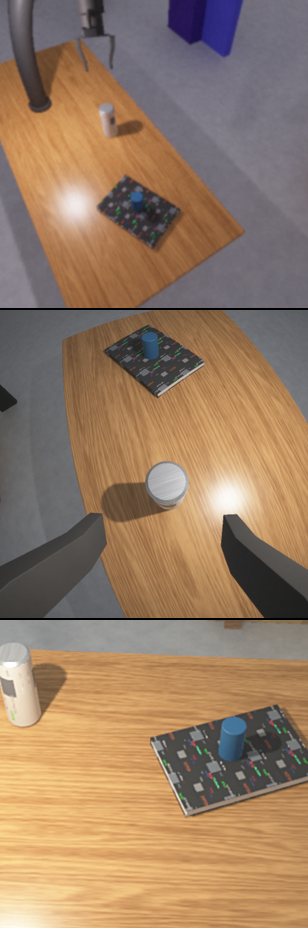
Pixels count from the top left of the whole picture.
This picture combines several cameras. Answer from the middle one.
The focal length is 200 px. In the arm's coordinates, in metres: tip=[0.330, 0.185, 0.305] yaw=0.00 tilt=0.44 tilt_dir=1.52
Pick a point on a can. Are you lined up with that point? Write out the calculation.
Can: pixel (167, 484)
Going straight down, the gripper lands at: (170, 524)
Gap right in the picture ≈ -0.001 m
Gap up in the picture ≈ 0.049 m
Picture right, in the arm's axes = (cos(yaw), sin(yaw)) = (cos(0.00), sin(0.00)) = (1.000, 0.000)
Picture up, in the arm's axes = (-sin(yaw), cos(yaw)) = (0.000, 1.000)
Move = gap right × picture right + gap up × picture up = -0.001 × (1.000, 0.000) + 0.049 × (0.000, 1.000) = (-0.001, 0.049) m
New position = tip + move = (0.330, 0.185) + (-0.001, 0.049) = (0.329, 0.234) m
Length of the move = √((-0.001)² + 0.049²) = 0.049 m
Lined up (within 0.02 m)? 0.049 ≥ 0.02, so no
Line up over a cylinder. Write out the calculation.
Cylinder: pixel (150, 345)
Going straight down, the gripper lands at: (170, 524)
Gap right in the picture ≈ -0.046 m
Gap up in the picture ≈ 0.368 m
Picture right, in the arm's axes = (cos(yaw), sin(yaw)) = (cos(0.00), sin(0.00)) = (1.000, 0.000)
Picture up, in the arm's axes = (-sin(yaw), cos(yaw)) = (0.000, 1.000)
Move = gap right × picture right + gap up × picture up = -0.046 × (1.000, 0.000) + 0.368 × (0.000, 1.000) = (-0.046, 0.368) m
New position = tip + move = (0.330, 0.185) + (-0.046, 0.368) = (0.284, 0.553) m
Length of the move = √((-0.046)² + 0.368²) = 0.371 m
Lined up already (within 0.02 m)? 0.371 ≥ 0.02, so no
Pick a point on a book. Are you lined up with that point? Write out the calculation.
Book: pixel (158, 368)
Going straight down, the gripper lands at: (170, 524)
Gap right in the picture ≈ -0.030 m
Gap up in the picture ≈ 0.337 m
Picture right, in the arm's axes = (cos(yaw), sin(yaw)) = (cos(0.00), sin(0.00)) = (1.000, 0.000)
Picture up, in the arm's axes = (-sin(yaw), cos(yaw)) = (0.000, 1.000)
Move = gap right × picture right + gap up × picture up = -0.030 × (1.000, 0.000) + 0.337 × (0.000, 1.000) = (-0.030, 0.337) m
New position = tip + move = (0.330, 0.185) + (-0.030, 0.337) = (0.300, 0.522) m
Length of the move = √((-0.030)² + 0.337²) = 0.338 m
Lined up (within 0.02 m)? 0.338 ≥ 0.02, so no
